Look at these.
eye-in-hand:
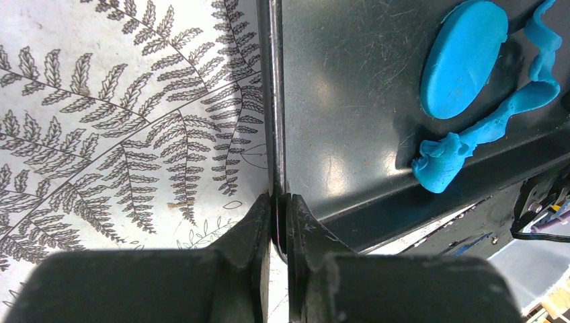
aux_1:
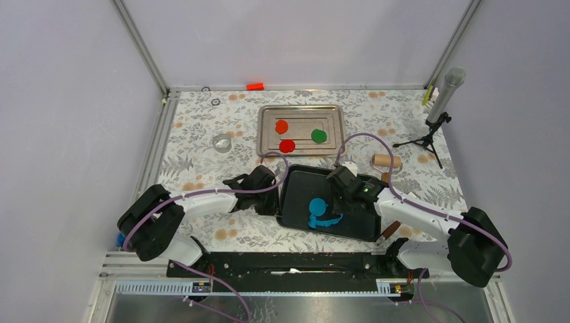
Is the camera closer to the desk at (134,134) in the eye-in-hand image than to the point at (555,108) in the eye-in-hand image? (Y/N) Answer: Y
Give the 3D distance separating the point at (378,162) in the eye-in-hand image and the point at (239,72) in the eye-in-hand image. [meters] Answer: 0.106 m
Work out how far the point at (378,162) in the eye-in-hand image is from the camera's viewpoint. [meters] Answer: 0.179 m
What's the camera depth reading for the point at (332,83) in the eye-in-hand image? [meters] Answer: 0.135 m
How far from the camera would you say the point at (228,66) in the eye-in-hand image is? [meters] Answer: 0.111 m
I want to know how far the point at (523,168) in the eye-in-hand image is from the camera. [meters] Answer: 0.239 m
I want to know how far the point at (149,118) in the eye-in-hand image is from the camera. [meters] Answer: 0.107 m
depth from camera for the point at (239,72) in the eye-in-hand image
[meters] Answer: 0.114 m
